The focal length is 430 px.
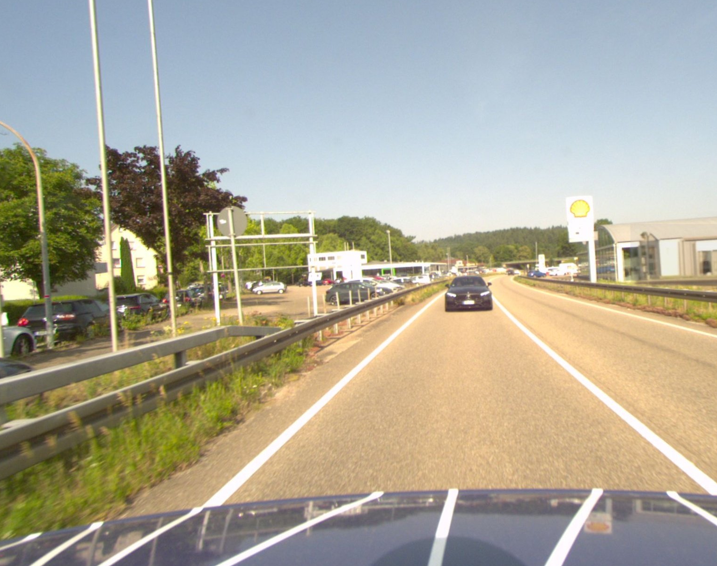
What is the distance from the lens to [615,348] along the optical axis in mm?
7844

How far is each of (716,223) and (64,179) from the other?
57.0 metres

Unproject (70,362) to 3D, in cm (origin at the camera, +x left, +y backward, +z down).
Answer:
(659, -1212, 190)

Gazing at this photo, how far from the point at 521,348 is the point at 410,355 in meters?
2.38

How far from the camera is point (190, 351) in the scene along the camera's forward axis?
18.5 ft

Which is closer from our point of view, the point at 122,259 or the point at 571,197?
the point at 571,197

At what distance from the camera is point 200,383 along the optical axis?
523cm

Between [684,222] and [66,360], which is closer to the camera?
[66,360]

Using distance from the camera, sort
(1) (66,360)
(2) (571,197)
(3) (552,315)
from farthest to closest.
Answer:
(2) (571,197) → (3) (552,315) → (1) (66,360)

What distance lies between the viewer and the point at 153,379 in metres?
5.67

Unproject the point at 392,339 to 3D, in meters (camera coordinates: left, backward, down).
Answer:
(-1.02, -11.10, 1.47)

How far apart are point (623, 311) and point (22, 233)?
42.8 m

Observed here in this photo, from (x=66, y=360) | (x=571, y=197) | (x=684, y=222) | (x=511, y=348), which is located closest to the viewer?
(x=511, y=348)

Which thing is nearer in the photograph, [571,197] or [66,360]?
[66,360]

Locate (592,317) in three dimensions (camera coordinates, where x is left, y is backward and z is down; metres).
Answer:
(-7.92, -12.98, 1.19)

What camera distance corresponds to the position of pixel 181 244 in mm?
26308

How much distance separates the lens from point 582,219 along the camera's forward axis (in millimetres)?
29437

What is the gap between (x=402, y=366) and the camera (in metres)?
7.87

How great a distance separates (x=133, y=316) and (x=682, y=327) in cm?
1837

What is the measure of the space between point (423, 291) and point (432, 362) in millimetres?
19435

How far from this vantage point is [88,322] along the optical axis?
16.2m

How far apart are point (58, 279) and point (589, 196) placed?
41595mm

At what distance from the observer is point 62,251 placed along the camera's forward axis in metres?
38.1
